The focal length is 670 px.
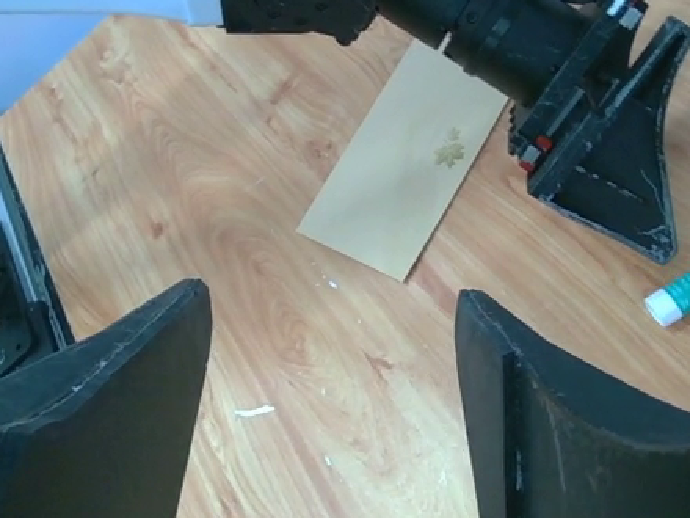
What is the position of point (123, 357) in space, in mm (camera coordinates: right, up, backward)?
(-32, -14, -100)

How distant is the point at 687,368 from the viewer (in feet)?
1.234

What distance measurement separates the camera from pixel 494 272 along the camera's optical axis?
17.75 inches

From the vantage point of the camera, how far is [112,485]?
94 mm

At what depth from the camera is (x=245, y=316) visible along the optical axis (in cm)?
52.9

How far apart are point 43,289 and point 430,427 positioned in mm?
421

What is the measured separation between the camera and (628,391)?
0.087 metres

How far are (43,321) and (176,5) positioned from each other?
40.9 centimetres

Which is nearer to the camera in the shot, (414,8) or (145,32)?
(414,8)

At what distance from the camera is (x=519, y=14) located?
0.324m

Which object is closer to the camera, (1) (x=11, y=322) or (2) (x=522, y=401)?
(2) (x=522, y=401)

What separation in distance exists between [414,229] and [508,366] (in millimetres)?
397

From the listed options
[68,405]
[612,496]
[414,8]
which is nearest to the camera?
[612,496]

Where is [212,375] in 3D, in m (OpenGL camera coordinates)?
(-0.100, -0.088, -0.520)

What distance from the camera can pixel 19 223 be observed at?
72.4 centimetres

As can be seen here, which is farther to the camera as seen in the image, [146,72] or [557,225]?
[146,72]

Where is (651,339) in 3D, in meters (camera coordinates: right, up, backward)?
(0.178, -0.047, -0.390)

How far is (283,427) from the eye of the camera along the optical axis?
18.70 inches

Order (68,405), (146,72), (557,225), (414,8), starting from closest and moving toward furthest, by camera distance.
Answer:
(68,405) < (414,8) < (557,225) < (146,72)

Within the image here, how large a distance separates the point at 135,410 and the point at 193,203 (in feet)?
1.705

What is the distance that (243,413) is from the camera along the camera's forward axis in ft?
1.620

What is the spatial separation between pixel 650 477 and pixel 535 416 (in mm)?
32

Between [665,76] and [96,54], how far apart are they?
678mm
